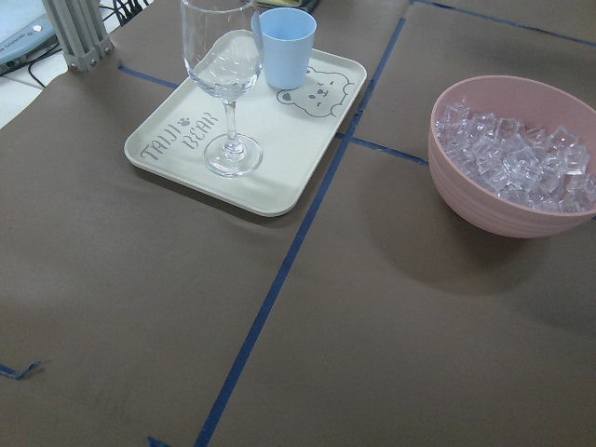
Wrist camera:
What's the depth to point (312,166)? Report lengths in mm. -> That's 522 mm.
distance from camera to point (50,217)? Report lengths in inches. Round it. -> Close to 18 in.
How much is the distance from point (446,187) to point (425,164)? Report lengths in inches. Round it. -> Roughly 4 in in a straight line.
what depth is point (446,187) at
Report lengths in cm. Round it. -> Point (446,187) sits about 44 cm away.
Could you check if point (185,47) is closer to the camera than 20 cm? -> No.
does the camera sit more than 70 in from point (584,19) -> No.
